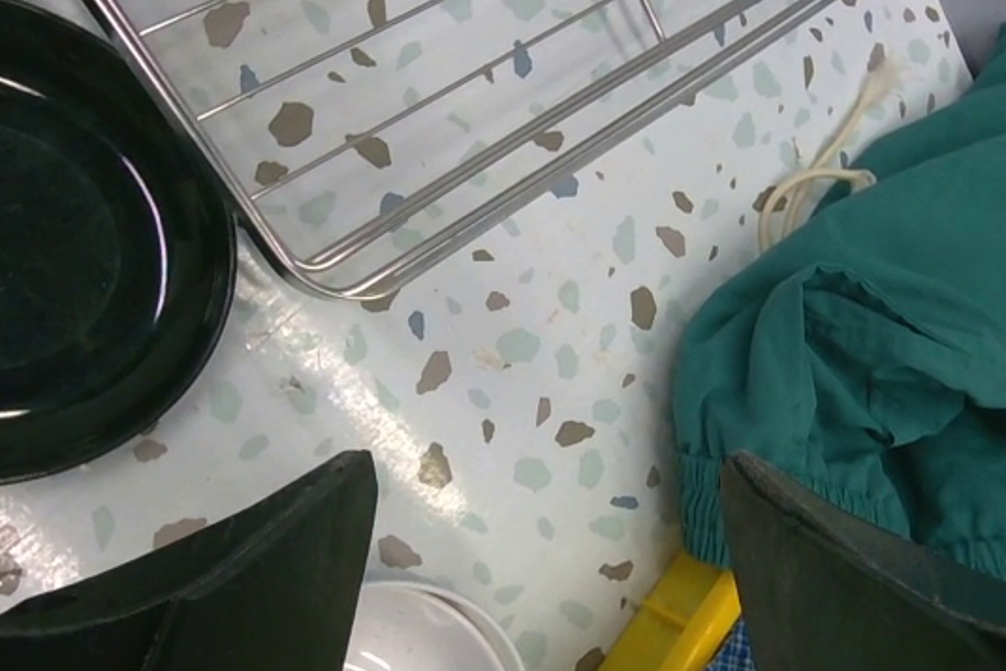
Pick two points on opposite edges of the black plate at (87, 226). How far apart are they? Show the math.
Real size: about 13.7 cm
Edge pixels: (84, 32), (84, 461)
Size in pixels = 461 - 32 = 429 px
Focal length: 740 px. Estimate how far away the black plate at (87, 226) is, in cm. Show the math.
Depth = focal length * real size / size in pixels = 740 * 13.7 / 429 = 23.6 cm
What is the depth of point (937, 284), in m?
0.357
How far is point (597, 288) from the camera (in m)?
0.350
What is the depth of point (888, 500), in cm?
36.5
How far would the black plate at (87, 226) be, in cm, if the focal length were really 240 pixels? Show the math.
Depth = focal length * real size / size in pixels = 240 * 13.7 / 429 = 7.7 cm
